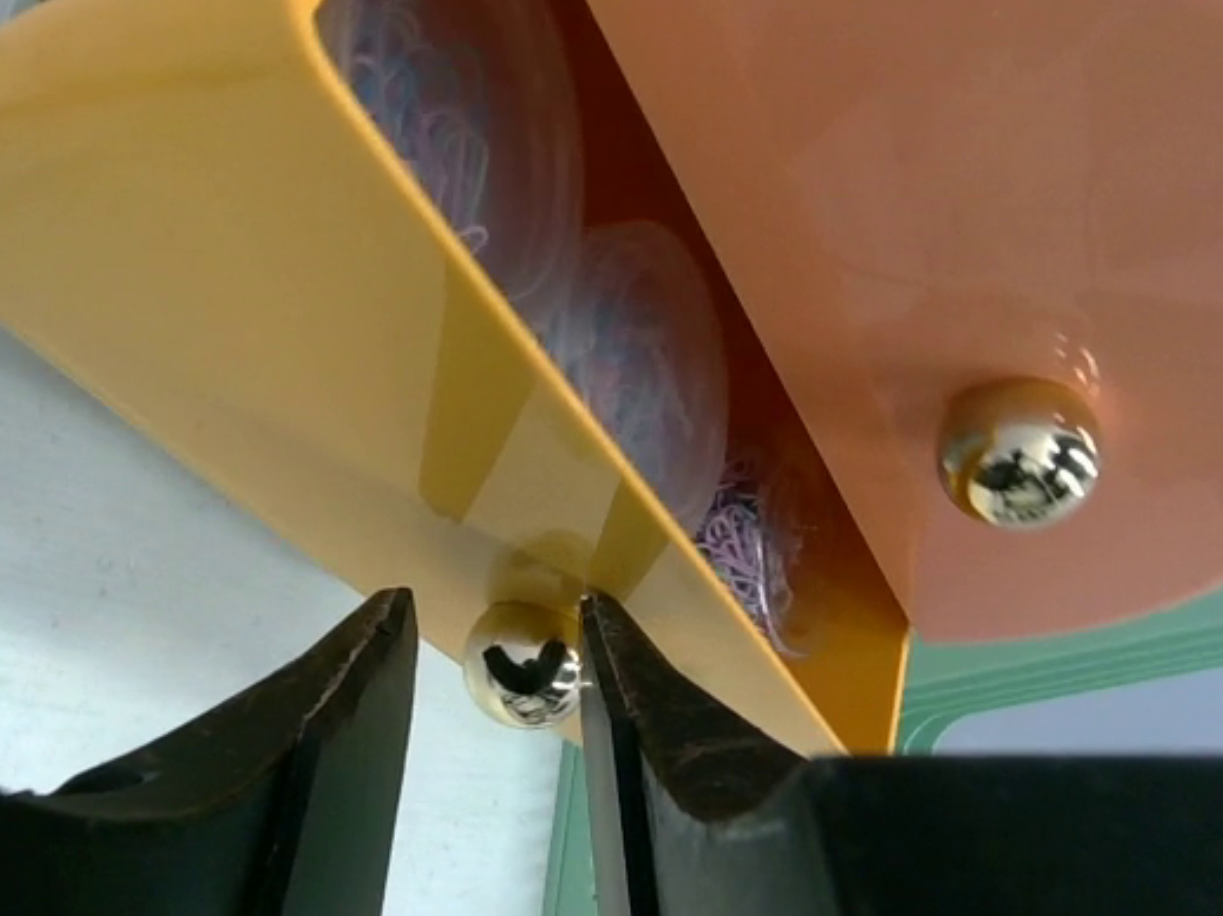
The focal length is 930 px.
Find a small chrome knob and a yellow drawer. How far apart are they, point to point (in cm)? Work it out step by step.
Small chrome knob: pixel (522, 666), depth: about 15.2 cm
Yellow drawer: pixel (145, 171), depth: about 10.1 cm
Offset across the image: about 7.5 cm
Depth offset = 15.2 - 10.1 = 5.1 cm
Straight-line distance = sqrt(offset across the image^2 + depth offset^2) = sqrt(7.5^2 + 5.1^2) = 9.1 cm
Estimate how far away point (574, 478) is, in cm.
12.7
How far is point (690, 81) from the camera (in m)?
0.123
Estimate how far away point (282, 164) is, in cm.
9.4
